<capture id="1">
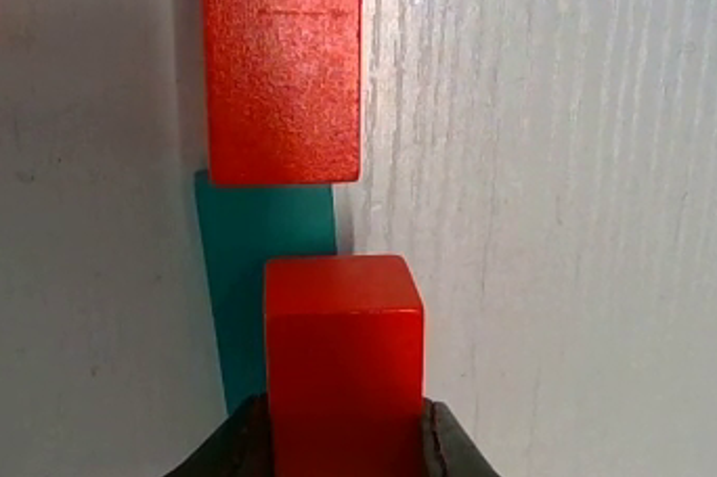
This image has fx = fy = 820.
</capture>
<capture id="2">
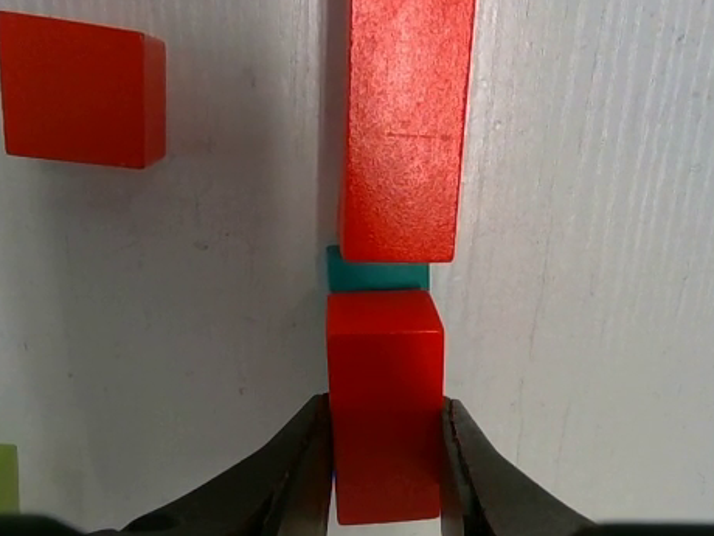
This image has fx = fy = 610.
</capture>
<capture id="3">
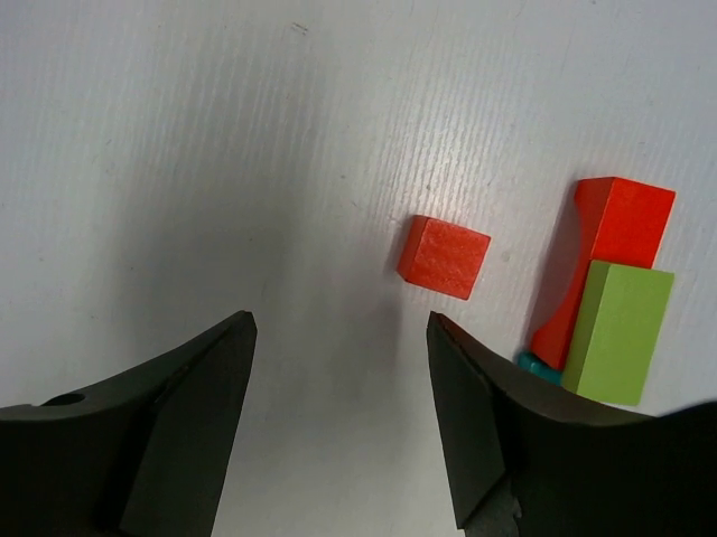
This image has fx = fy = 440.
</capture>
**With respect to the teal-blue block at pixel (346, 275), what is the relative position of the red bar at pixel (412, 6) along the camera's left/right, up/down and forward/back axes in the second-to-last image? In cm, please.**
Right by 1.6 cm; up by 4.9 cm; back by 3.2 cm

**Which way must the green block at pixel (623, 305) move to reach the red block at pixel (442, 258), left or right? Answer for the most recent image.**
Left

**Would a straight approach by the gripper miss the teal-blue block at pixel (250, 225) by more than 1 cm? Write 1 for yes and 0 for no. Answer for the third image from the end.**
1

